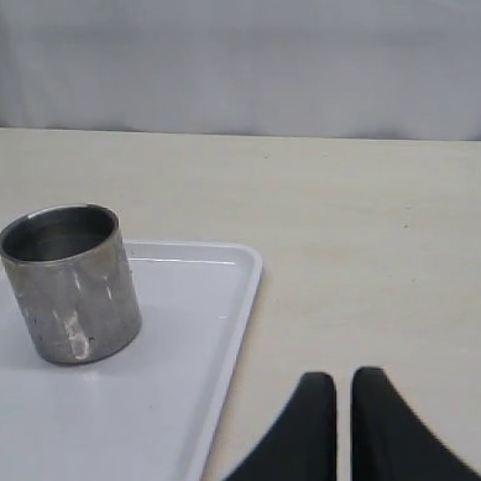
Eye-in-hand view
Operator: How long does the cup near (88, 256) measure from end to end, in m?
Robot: 0.105 m
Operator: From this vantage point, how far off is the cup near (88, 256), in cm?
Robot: 36.4 cm
